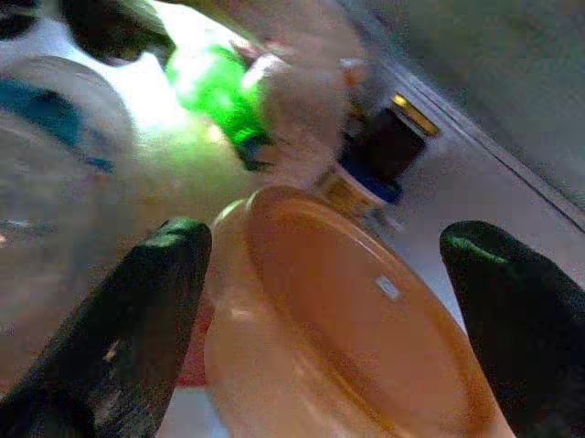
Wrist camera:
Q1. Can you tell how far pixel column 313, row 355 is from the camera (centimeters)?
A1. approximately 10.9 centimeters

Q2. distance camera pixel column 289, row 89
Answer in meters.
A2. approximately 0.284 meters

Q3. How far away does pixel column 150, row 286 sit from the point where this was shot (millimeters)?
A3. approximately 65 millimeters

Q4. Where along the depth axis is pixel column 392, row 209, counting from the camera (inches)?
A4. approximately 16.1 inches

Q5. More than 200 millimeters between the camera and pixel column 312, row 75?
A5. yes

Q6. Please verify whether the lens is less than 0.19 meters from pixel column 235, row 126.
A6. no

